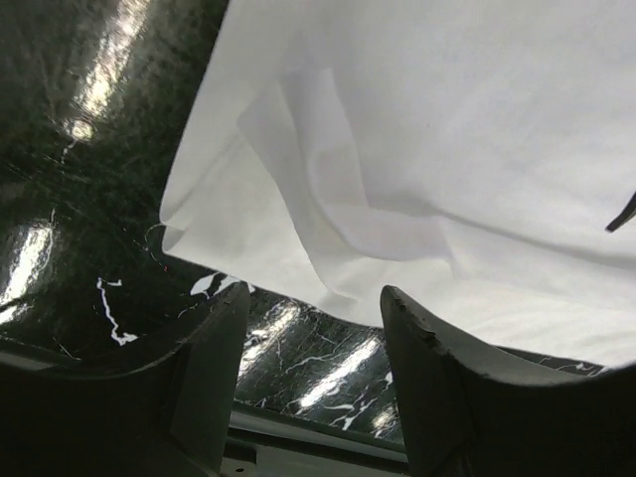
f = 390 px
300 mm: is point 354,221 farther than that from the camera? no
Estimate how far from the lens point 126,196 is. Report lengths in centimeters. approx. 15.7 cm
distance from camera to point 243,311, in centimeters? approx. 13.7 cm
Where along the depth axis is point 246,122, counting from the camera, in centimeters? approx. 14.3 cm
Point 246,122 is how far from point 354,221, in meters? approx. 0.062 m
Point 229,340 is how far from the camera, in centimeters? approx. 11.4 cm
